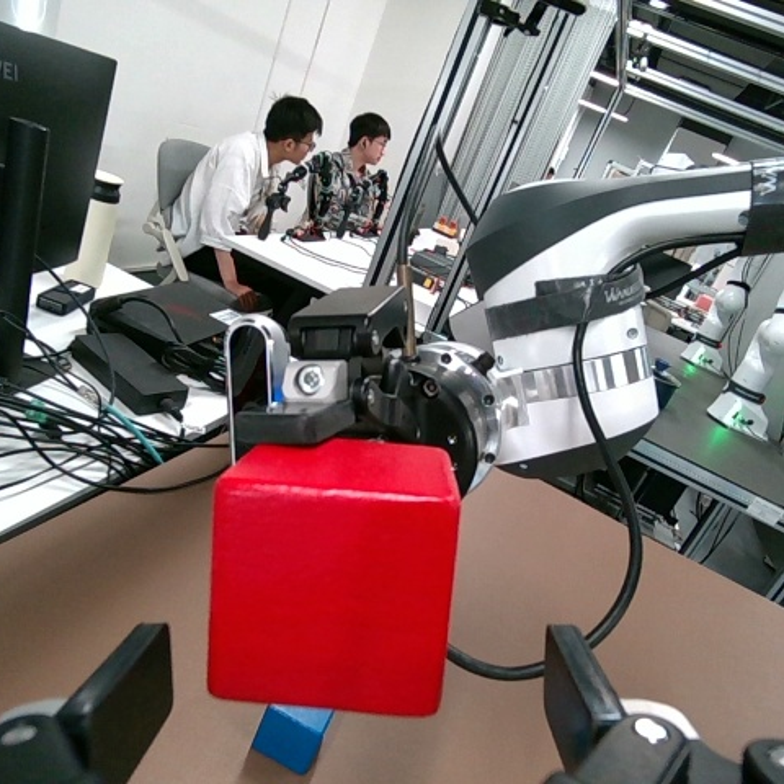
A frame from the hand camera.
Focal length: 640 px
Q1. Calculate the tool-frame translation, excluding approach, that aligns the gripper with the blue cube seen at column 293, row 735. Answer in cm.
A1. left: 7.5 cm, then down: 23.3 cm

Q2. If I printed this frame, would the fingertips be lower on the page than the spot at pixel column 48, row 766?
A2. no

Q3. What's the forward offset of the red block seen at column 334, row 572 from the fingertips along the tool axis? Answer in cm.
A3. 2.3 cm

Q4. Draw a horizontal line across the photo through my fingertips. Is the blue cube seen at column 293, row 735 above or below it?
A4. below

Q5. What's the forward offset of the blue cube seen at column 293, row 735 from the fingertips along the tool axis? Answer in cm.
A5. 31.5 cm

